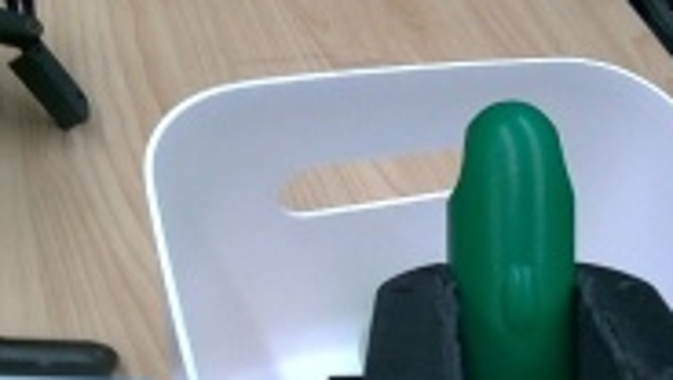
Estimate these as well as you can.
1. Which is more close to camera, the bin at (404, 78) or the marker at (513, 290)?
The marker is nearer.
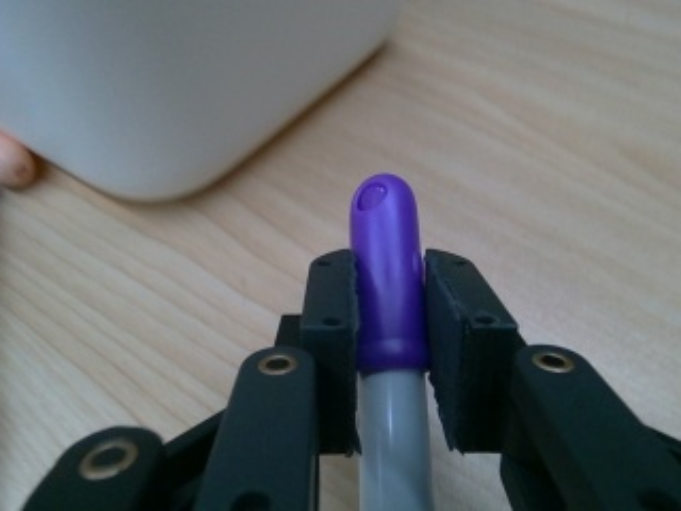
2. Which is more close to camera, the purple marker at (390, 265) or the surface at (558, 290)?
The purple marker at (390, 265) is nearer.
